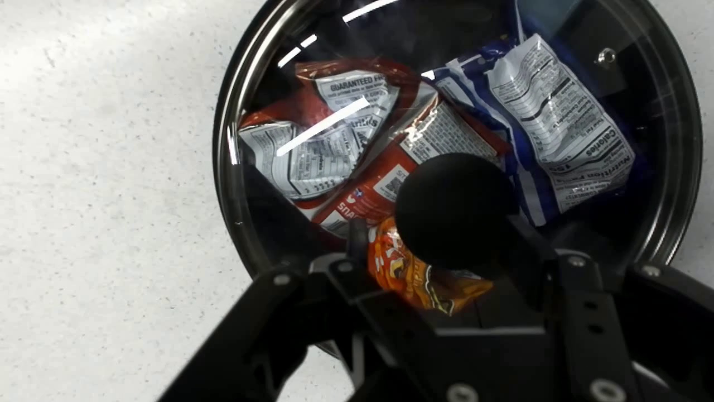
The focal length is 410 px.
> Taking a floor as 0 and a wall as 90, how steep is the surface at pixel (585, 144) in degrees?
23°
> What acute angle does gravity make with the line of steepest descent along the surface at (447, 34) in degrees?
87°
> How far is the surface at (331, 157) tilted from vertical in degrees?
82°
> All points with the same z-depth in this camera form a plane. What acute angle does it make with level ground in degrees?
18°
